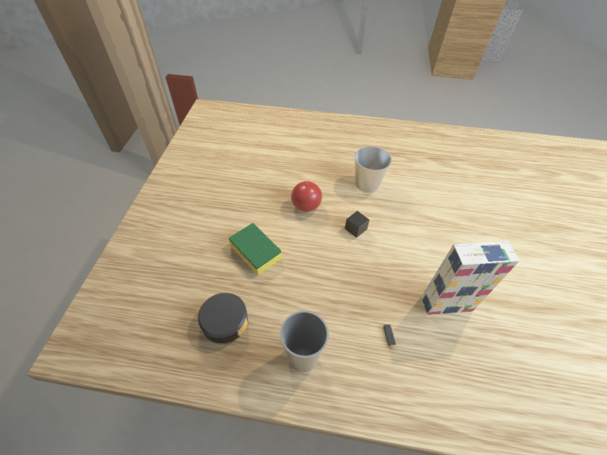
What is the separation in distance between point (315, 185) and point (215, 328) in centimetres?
36.7

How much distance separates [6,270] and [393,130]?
6.129 ft

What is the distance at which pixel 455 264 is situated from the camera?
544mm

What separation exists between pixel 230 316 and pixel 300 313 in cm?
14.1

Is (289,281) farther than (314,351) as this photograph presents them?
Yes

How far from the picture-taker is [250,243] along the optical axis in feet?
2.342

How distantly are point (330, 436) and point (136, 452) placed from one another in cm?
68.8

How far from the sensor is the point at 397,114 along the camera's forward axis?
252.5cm

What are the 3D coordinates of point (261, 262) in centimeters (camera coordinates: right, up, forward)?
(-8.2, -6.8, 68.7)

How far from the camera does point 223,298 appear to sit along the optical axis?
63.0cm

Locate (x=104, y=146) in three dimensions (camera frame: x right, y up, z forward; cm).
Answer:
(-128.4, 52.5, 224.5)

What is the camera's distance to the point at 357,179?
838 millimetres

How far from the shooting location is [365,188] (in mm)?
842

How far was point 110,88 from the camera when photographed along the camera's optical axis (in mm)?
2034

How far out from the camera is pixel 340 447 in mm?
1250

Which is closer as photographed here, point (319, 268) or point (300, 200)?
point (319, 268)

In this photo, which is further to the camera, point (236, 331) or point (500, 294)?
point (500, 294)
